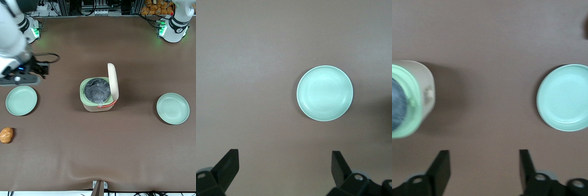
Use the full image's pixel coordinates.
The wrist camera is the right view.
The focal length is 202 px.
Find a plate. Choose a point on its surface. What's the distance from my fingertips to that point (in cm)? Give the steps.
Where the fingertips would meet: at (486, 153), depth ≈ 15.5 cm
Plate: at (572, 97), depth ≈ 58.7 cm
Forward = object depth − fingertip depth = 58.7 − 15.5 = 43.2 cm
Right of the fingertips ≈ 22.7 cm
Down from the fingertips ≈ -1.5 cm
Total distance = √(forward² + right² + down²) = √(43.2² + 22.7² + (-1.5)²) = 48.8 cm
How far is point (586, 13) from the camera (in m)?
0.55
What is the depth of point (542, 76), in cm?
58.1
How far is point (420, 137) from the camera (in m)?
0.61
